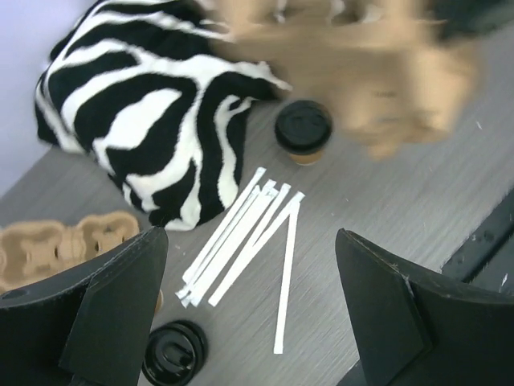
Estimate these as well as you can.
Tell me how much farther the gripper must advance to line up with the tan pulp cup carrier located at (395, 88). Approx. 8.9 cm.
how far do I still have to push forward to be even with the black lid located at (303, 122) 29.4 cm forward.
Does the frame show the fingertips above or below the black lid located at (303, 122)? The fingertips appear below the black lid located at (303, 122) in the frame.
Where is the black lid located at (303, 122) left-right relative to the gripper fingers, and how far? 7.4 cm right to line up with the black lid located at (303, 122).
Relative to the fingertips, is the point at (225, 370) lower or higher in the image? In the image, the point at (225, 370) appears lower than the fingertips.
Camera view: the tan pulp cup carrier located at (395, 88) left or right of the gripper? I'm going with right.
